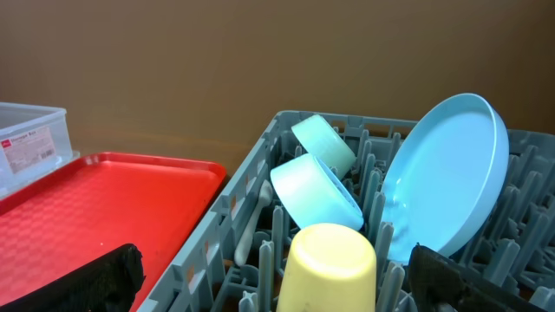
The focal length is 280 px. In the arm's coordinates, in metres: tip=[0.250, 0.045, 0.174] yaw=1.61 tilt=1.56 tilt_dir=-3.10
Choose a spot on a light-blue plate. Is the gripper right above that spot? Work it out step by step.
Light-blue plate: at (442, 186)
Going straight down, the gripper lands: below the picture
Gap right in the picture ≈ 0.181 m
Gap up in the picture ≈ 0.188 m
Picture right, in the arm's axes = (cos(yaw), sin(yaw)) = (cos(1.61), sin(1.61)) = (-0.039, 0.999)
Picture up, in the arm's axes = (-sin(yaw), cos(yaw)) = (-0.999, -0.039)
Move = gap right · picture right + gap up · picture up = 0.181 · (-0.039, 0.999) + 0.188 · (-0.999, -0.039) = (-0.195, 0.173) m
New position = tip + move = (0.250, 0.045) + (-0.195, 0.173) = (0.055, 0.218) m
Length of the move = √((-0.195)² + 0.173²) = 0.261 m
Lined up (within 0.02 m)? 0.261 ≥ 0.02, so no
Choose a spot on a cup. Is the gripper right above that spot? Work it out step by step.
Cup: at (318, 138)
Going straight down, the gripper lands: below the picture
Gap right in the picture ≈ 0.062 m
Gap up in the picture ≈ 0.308 m
Picture right, in the arm's axes = (cos(yaw), sin(yaw)) = (cos(1.61), sin(1.61)) = (-0.039, 0.999)
Picture up, in the arm's axes = (-sin(yaw), cos(yaw)) = (-0.999, -0.039)
Move = gap right · picture right + gap up · picture up = 0.062 · (-0.039, 0.999) + 0.308 · (-0.999, -0.039) = (-0.310, 0.050) m
New position = tip + move = (0.250, 0.045) + (-0.310, 0.050) = (-0.060, 0.095) m
Length of the move = √((-0.310)² + 0.050²) = 0.314 m
Lined up (within 0.02 m)? 0.314 ≥ 0.02, so no
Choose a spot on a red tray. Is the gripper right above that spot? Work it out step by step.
Red tray: at (116, 199)
Going straight down, the gripper lands: below the picture
Gap right in the picture ≈ -0.247 m
Gap up in the picture ≈ 0.299 m
Picture right, in the arm's axes = (cos(yaw), sin(yaw)) = (cos(1.61), sin(1.61)) = (-0.039, 0.999)
Picture up, in the arm's axes = (-sin(yaw), cos(yaw)) = (-0.999, -0.039)
Move = gap right · picture right + gap up · picture up = -0.247 · (-0.039, 0.999) + 0.299 · (-0.999, -0.039) = (-0.289, -0.258) m
New position = tip + move = (0.250, 0.045) + (-0.289, -0.258) = (-0.039, -0.213) m
Length of the move = √((-0.289)² + (-0.258)²) = 0.387 m
Lined up (within 0.02 m)? 0.387 ≥ 0.02, so no
